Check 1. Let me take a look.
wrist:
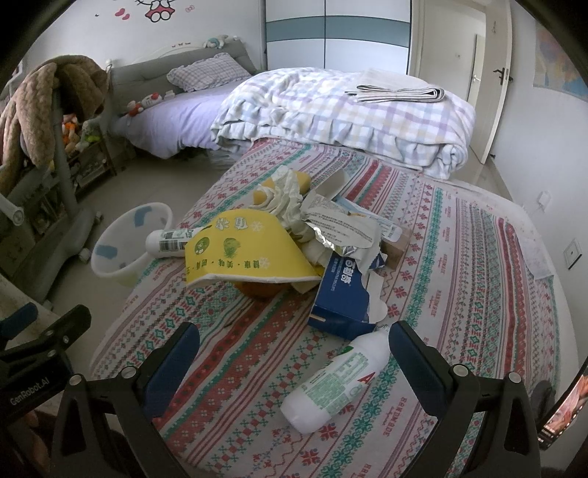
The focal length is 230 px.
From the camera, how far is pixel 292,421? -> 13.6 cm
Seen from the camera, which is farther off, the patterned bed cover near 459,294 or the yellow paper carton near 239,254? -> the patterned bed cover
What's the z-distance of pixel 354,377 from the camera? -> 15.4 cm
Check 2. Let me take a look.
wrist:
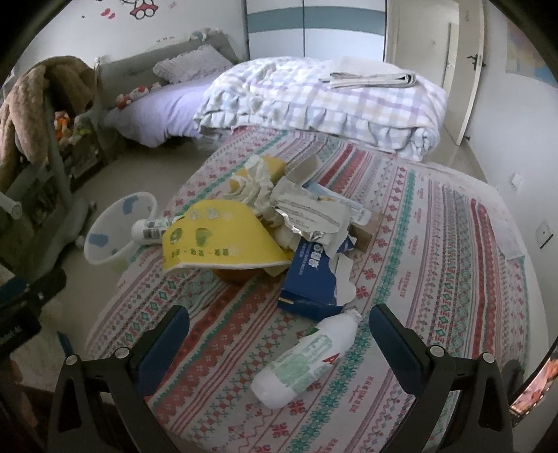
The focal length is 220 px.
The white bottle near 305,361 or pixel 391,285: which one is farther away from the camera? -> pixel 391,285
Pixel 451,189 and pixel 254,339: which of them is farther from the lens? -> pixel 451,189
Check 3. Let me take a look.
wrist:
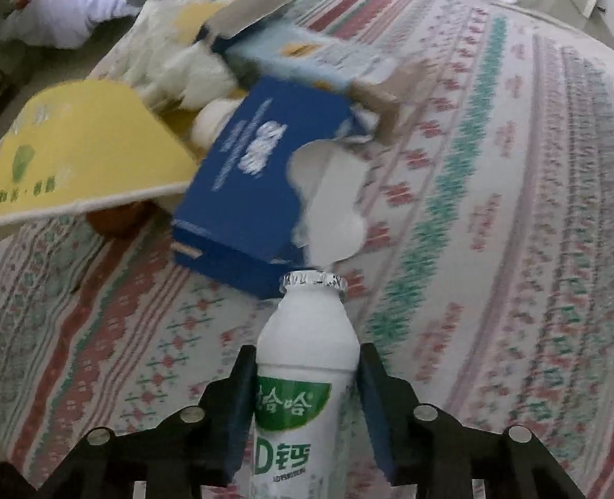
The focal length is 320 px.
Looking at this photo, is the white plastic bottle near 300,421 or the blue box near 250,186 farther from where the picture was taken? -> the blue box
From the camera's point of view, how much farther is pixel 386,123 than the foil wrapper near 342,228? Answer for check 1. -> 15.0 cm
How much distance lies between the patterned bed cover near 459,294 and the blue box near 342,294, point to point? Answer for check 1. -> 17.3 cm
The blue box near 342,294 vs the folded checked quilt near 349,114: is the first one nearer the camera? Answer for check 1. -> yes
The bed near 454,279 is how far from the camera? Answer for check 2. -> 22.6 cm
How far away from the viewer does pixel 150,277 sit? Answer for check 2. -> 24.4 cm
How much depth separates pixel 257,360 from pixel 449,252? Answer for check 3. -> 4.4 cm
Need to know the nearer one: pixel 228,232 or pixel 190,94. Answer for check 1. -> pixel 228,232
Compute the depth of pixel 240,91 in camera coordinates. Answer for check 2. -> 47.2 cm
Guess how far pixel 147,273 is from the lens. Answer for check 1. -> 25.8 cm
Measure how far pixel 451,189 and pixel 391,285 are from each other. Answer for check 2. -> 31.4 cm
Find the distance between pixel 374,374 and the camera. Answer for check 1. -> 15.8 cm
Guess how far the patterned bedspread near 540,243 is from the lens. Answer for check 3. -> 14.4 cm
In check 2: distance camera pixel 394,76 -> 29.2 cm
